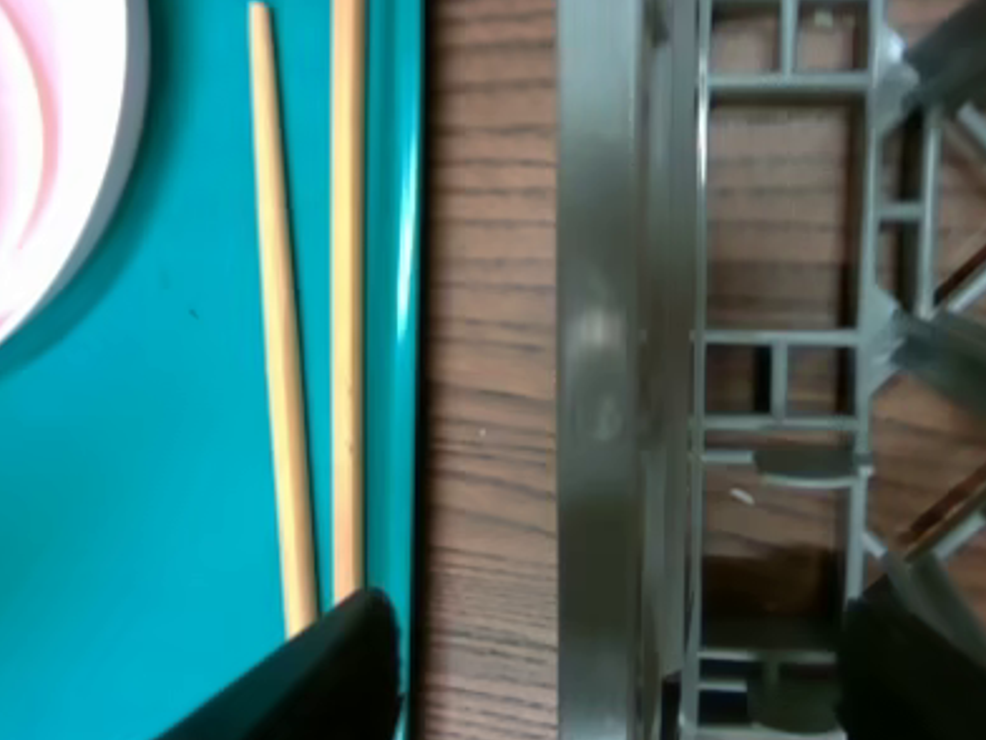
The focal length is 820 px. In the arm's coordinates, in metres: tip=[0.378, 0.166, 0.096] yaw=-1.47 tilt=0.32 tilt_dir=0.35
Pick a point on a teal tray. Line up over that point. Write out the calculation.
Teal tray: pixel (54, 562)
Going straight down, the gripper lands at: (617, 635)
Error right in the picture ≈ -0.157 m
Error up in the picture ≈ -0.038 m, ignoring height (the point only appears above the landing spot because of the viewpoint)
Picture right, in the arm's axes = (cos(yaw), sin(yaw)) = (cos(-1.47), sin(-1.47)) = (0.101, -0.995)
Picture up, in the arm's axes = (-sin(yaw), cos(yaw)) = (0.995, 0.101)
Move = error right * picture right + error up * picture up = -0.157 * (0.101, -0.995) + (-0.038) * (0.995, 0.101) = (-0.054, 0.152) m
Goal = tip + move = (0.378, 0.166) + (-0.054, 0.152) = (0.324, 0.318) m
Distance to move = sqrt((-0.054)^2 + 0.152^2) = 0.161 m
Lined up to begin with (within 0.02 m)? 0.161 >= 0.02, so no
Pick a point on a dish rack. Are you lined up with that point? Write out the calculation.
Dish rack: pixel (745, 675)
Going straight down, the gripper lands at: (617, 635)
Error right in the picture ≈ 0.021 m
Error up in the picture ≈ -0.051 m
Picture right, in the arm's axes = (cos(yaw), sin(yaw)) = (cos(-1.47), sin(-1.47)) = (0.101, -0.995)
Picture up, in the arm's axes = (-sin(yaw), cos(yaw)) = (0.995, 0.101)
Move = error right * picture right + error up * picture up = 0.021 * (0.101, -0.995) + (-0.051) * (0.995, 0.101) = (-0.049, -0.026) m
Goal = tip + move = (0.378, 0.166) + (-0.049, -0.026) = (0.329, 0.140) m
Distance to move = sqrt((-0.049)^2 + (-0.026)^2) = 0.055 m
Lined up (within 0.02 m)? 0.055 >= 0.02, so no
